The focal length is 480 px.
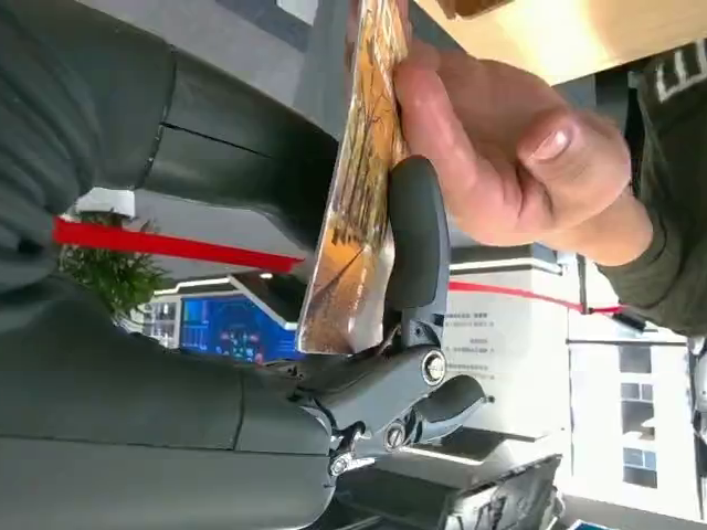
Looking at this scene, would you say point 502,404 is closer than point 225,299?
Yes

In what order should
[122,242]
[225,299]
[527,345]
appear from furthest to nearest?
[225,299], [527,345], [122,242]

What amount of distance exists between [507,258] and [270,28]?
4009 millimetres

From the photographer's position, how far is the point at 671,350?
4679mm

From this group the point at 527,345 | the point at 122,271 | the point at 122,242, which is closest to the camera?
the point at 122,242

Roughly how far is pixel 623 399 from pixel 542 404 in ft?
3.077

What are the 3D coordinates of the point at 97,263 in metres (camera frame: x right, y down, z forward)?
(-1.330, -0.008, 2.575)

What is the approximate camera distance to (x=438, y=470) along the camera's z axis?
5240 millimetres

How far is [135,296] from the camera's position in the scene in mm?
2714

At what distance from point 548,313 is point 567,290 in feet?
1.573

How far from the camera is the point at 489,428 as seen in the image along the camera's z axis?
197.14 inches

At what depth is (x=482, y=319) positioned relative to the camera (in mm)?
5167

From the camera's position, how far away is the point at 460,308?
534.0 cm

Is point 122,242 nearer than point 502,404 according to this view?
Yes

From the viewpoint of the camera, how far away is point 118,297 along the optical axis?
268.8cm

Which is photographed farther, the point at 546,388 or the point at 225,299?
the point at 225,299

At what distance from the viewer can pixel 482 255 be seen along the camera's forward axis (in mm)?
5233

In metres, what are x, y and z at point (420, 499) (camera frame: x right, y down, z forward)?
(0.705, 2.461, 4.934)

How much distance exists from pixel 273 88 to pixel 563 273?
4382 mm

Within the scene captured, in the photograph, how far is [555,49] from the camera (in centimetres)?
48.5

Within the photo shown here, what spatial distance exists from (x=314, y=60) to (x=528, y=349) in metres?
4.224

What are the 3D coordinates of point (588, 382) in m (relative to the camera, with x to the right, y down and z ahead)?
(2.632, 1.320, 5.164)

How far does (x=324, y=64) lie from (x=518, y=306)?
417.4cm
